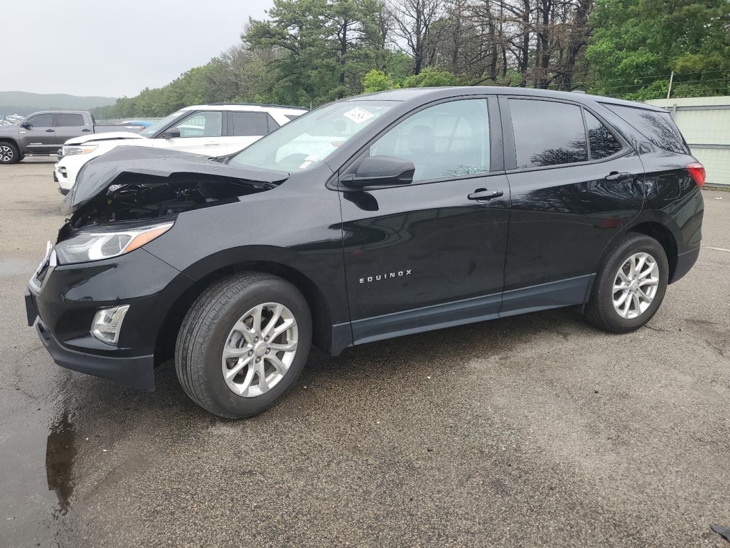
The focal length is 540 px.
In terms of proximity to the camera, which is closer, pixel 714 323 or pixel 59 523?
pixel 59 523

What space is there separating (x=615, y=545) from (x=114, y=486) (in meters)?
2.02

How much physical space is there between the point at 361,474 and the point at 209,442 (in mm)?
777

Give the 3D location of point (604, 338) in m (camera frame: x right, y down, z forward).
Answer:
(1.75, 0.47, 3.97)

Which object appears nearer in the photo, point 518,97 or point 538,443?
point 538,443

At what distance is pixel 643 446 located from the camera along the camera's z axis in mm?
2633

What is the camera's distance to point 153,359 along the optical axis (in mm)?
2574

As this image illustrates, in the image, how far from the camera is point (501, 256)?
10.9 ft

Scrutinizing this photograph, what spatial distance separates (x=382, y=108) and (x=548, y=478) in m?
2.16

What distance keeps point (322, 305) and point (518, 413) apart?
3.94 feet

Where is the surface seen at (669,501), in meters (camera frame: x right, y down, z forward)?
(1.26, 0.94, 2.25)

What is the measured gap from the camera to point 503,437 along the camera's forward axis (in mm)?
2693

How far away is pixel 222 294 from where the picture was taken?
2.60m

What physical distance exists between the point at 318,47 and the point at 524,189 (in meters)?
49.3

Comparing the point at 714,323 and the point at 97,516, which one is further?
the point at 714,323

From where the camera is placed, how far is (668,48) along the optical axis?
23750mm

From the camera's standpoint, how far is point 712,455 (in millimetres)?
2564

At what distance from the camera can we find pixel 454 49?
3841 centimetres

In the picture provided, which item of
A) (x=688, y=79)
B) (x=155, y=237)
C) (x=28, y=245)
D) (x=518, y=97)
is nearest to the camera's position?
(x=155, y=237)

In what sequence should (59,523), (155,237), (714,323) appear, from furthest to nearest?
(714,323) → (155,237) → (59,523)

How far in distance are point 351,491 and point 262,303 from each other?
97cm

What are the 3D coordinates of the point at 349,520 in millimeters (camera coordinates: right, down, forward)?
(-59, 966, 2127)

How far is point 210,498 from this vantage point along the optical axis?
225 cm
